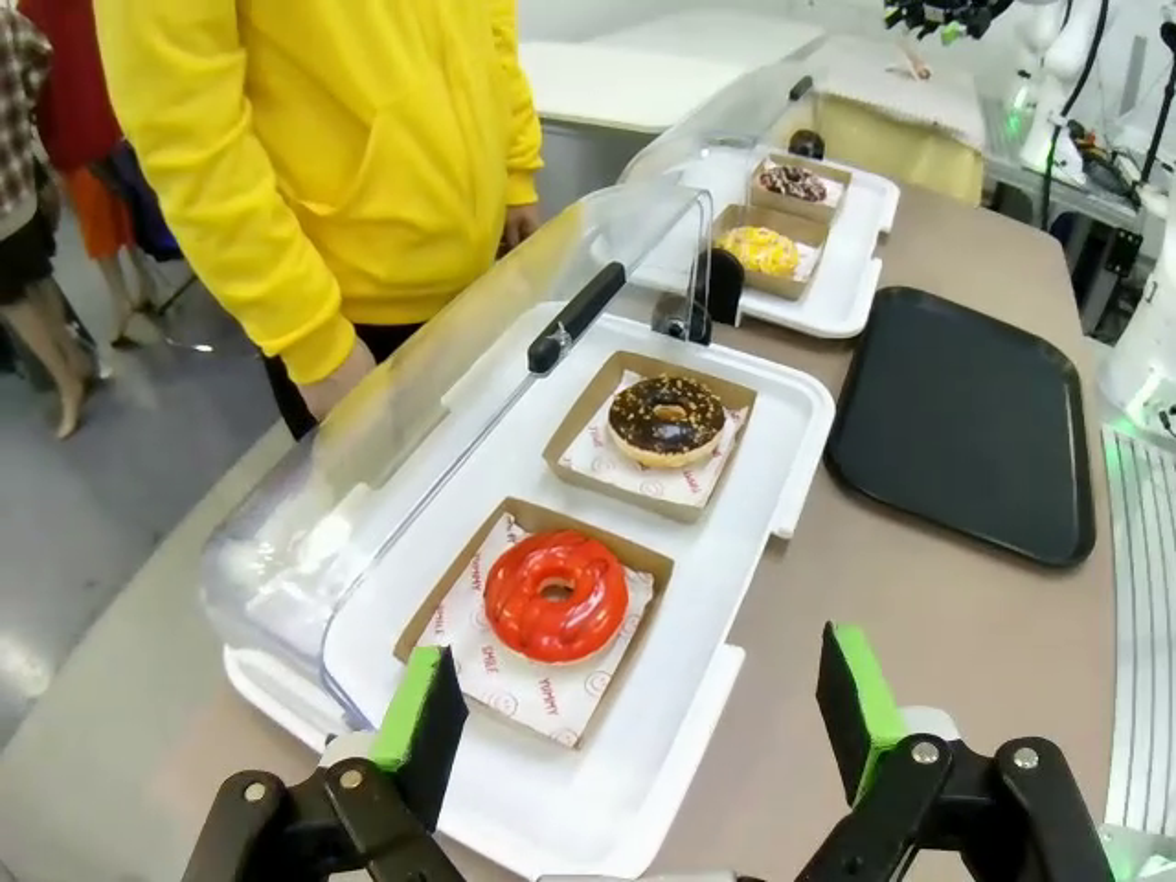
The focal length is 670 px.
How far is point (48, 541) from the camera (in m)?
1.565
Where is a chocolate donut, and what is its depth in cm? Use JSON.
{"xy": [667, 421], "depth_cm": 51.3}
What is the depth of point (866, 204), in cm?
87.2
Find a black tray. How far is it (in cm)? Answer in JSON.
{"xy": [961, 423], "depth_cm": 56.7}
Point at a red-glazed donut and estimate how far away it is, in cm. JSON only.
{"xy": [557, 592], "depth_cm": 42.5}
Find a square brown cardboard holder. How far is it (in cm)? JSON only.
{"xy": [737, 395], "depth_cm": 55.7}
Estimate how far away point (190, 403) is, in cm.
193.6
